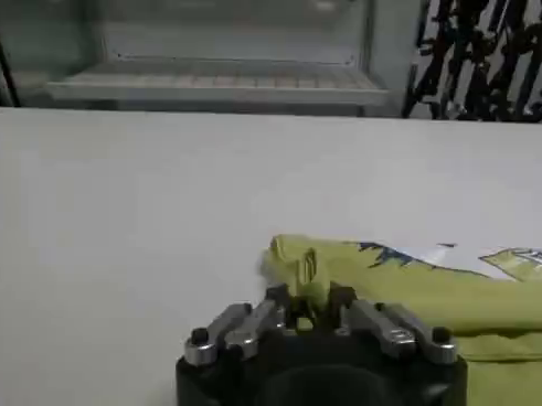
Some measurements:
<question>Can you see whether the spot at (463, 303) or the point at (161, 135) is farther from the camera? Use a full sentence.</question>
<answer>In this photo, of the spot at (463, 303) and the point at (161, 135), the more distant one is the point at (161, 135).</answer>
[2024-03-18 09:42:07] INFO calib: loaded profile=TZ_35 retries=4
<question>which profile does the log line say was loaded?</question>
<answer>the log line says the loaded profile was TZ_35.</answer>
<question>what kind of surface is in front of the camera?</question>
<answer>it's a plain, smooth white tabletop.</answer>
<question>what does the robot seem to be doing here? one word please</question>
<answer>grasping</answer>
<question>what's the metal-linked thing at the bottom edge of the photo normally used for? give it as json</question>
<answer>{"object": "gripper", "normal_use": "grabbing and holding things"}</answer>
